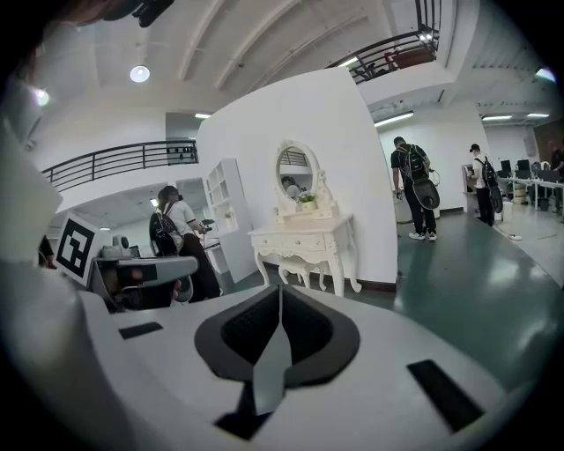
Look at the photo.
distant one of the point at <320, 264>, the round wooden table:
no round wooden table visible
